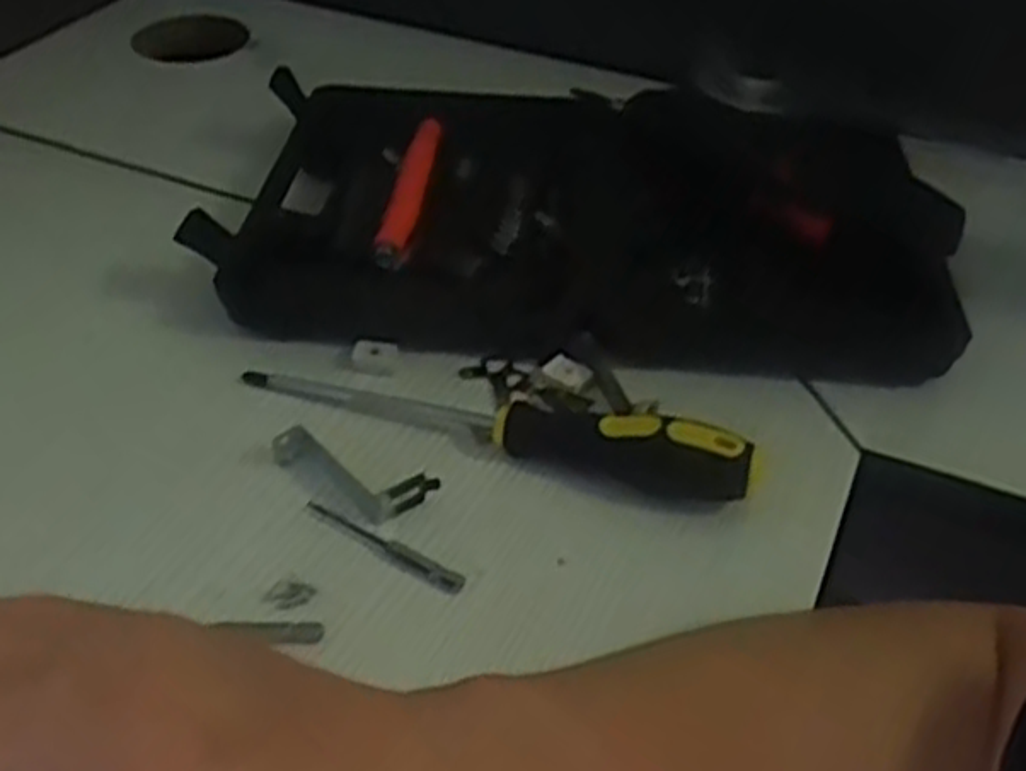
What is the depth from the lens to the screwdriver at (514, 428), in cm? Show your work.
Opposite edges: (244, 382), (751, 467)
True size across the view ≈ 21.1 cm
Size in pixels = √((751 − 244)² + (467 − 382)²) = 514 px
Focal length ≈ 1080 px
Distance from the camera = focal length × true size ÷ size in pixels = 1080 × 21.1 ÷ 514 = 44.3 cm
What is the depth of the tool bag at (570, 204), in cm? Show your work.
Opposite edges: (174, 234), (957, 290)
True size across the view ≈ 39.5 cm
Size in pixels = √((957 − 174)² + (290 − 234)²) = 785 px
Distance from the camera = focal length × true size ÷ size in pixels = 1080 × 39.5 ÷ 785 = 54.3 cm
